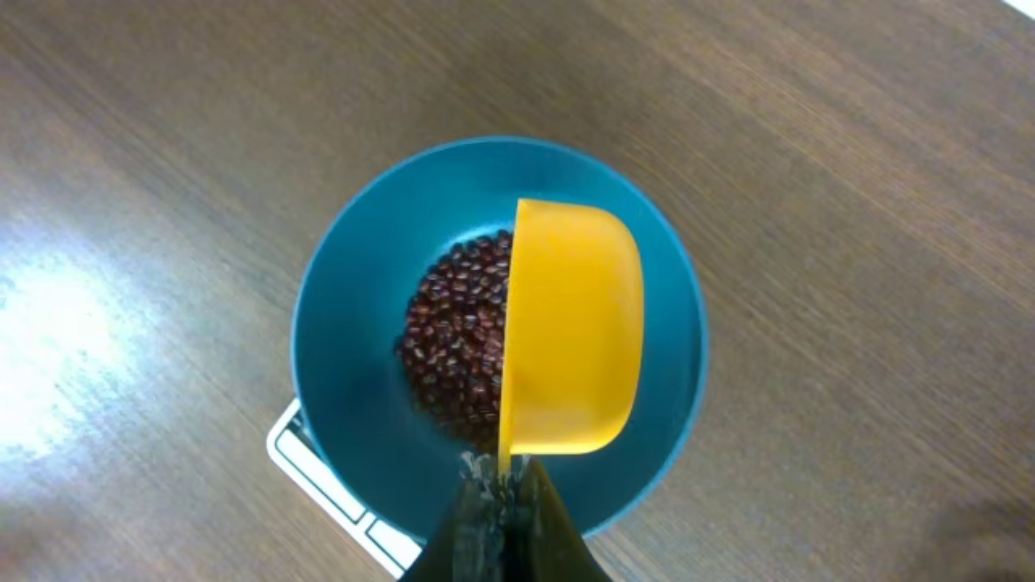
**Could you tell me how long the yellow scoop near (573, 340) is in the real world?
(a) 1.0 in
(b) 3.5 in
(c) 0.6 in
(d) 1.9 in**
d

